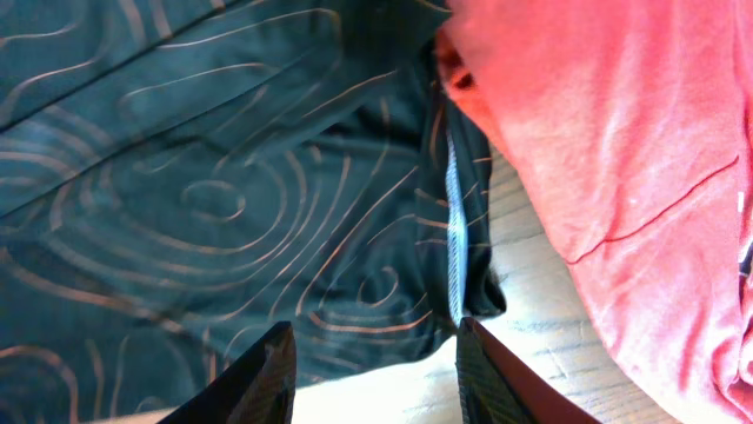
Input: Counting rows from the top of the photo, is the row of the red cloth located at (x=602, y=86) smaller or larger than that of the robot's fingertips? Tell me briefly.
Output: The row number is smaller for the red cloth located at (x=602, y=86).
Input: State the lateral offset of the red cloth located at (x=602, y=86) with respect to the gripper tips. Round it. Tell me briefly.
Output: Approximately 4 in to the right.
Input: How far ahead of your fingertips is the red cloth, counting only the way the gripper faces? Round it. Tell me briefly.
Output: Still 3 in.
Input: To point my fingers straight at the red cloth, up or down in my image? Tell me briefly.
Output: In the picture, up.
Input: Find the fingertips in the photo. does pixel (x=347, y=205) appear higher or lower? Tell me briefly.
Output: Pixel (x=347, y=205) is higher in the photo.
